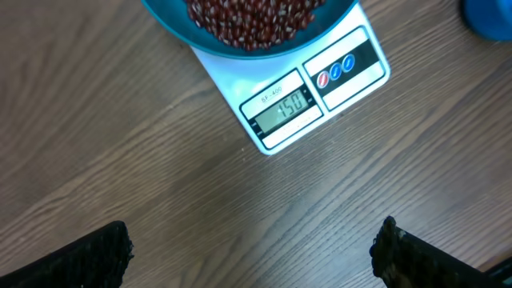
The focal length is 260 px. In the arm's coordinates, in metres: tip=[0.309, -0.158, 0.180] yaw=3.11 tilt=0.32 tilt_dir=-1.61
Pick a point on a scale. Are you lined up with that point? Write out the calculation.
Scale: pixel (286, 91)
Going straight down, the gripper lands at: (255, 152)
Offset right in the picture ≈ 0.030 m
Offset up in the picture ≈ 0.064 m
Picture right, in the arm's axes = (cos(yaw), sin(yaw)) = (cos(3.11), sin(3.11)) = (-1.000, 0.032)
Picture up, in the arm's axes = (-sin(yaw), cos(yaw)) = (-0.032, -1.000)
Move = offset right · picture right + offset up · picture up = 0.030 · (-1.000, 0.032) + 0.064 · (-0.032, -1.000) = (-0.032, -0.063) m
Target = tip + move = (0.309, -0.158) + (-0.032, -0.063) = (0.277, -0.221) m
Length of the move = √((-0.032)² + (-0.063)²) = 0.071 m
Lined up (within 0.02 m)? 0.071 ≥ 0.02, so no
